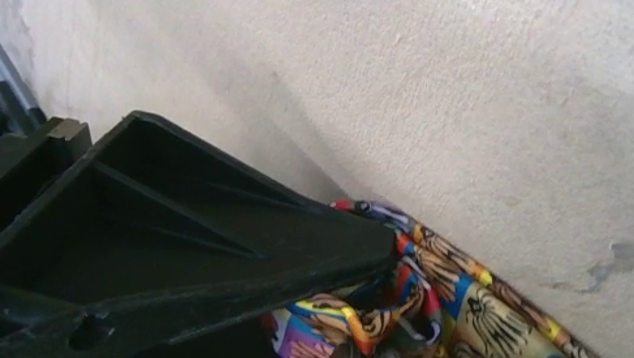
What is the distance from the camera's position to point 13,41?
0.509 m

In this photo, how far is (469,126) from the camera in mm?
134

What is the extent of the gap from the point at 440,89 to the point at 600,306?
63mm

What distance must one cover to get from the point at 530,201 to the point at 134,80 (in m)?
0.233

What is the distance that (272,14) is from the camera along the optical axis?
19.0cm

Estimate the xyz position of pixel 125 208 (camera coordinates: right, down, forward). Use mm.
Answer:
(-48, 8, 149)

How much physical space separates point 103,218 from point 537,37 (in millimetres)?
113

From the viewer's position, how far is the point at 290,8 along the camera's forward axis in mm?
181

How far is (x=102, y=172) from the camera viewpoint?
146 millimetres

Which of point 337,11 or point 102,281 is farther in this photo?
point 337,11

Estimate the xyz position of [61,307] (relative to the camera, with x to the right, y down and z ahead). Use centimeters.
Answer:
(-5.1, 2.6, 11.8)

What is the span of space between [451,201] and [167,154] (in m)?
0.078

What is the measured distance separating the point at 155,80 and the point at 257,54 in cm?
9.6

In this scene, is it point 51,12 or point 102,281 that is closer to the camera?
point 102,281

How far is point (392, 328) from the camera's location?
0.143 meters

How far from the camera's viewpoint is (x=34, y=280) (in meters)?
0.131

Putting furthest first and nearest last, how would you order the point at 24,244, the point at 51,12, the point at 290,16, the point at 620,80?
the point at 51,12, the point at 290,16, the point at 24,244, the point at 620,80

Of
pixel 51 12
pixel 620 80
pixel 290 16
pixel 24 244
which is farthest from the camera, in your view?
pixel 51 12

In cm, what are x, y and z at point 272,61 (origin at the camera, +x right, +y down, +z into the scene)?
(-1.4, -3.9, 19.6)

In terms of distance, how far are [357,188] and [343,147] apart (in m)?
0.013

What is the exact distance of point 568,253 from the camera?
4.71 inches

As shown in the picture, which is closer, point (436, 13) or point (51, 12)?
point (436, 13)

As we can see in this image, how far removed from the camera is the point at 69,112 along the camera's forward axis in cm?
42.2
